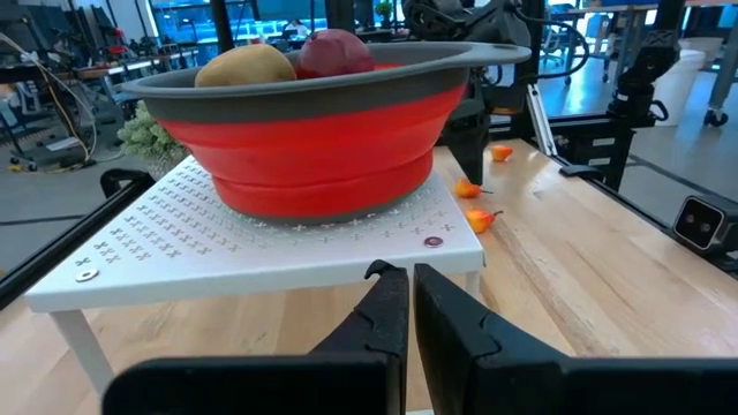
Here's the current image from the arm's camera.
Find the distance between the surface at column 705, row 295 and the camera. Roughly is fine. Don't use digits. thirty-three centimetres
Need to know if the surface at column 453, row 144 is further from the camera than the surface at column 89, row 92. no
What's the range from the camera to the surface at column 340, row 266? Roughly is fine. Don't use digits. eighteen centimetres
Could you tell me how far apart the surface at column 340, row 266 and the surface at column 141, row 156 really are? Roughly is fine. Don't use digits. sixty centimetres
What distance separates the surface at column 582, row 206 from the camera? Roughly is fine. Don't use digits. forty-nine centimetres
